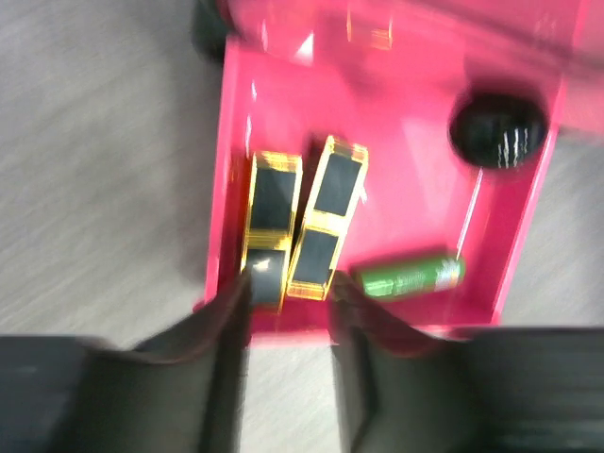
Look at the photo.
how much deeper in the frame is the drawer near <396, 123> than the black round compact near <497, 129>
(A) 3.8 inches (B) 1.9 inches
A
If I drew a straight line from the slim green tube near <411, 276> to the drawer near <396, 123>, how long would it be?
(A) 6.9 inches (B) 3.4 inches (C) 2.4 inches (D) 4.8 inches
B
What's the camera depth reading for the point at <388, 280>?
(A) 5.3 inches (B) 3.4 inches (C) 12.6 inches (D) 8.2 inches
D
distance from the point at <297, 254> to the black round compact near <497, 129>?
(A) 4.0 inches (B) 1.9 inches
A
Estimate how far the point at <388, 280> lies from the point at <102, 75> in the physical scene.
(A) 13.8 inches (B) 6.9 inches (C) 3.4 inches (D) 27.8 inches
B
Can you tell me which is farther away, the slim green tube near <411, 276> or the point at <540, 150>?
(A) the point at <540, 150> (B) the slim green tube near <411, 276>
B
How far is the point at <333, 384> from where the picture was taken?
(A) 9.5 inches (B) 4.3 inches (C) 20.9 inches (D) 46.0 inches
A
